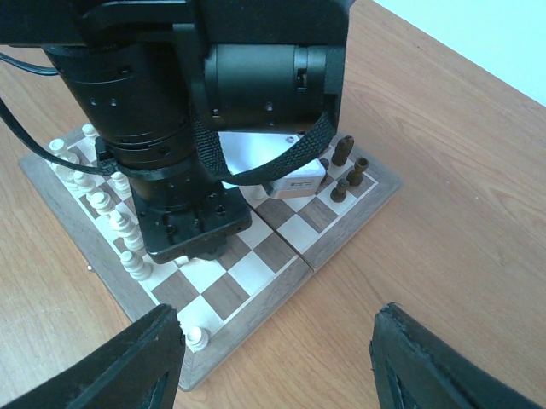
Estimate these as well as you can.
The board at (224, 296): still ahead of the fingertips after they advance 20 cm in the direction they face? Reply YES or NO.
NO
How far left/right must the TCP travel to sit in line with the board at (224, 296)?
4.5 cm left
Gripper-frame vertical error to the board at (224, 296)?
12.3 cm down
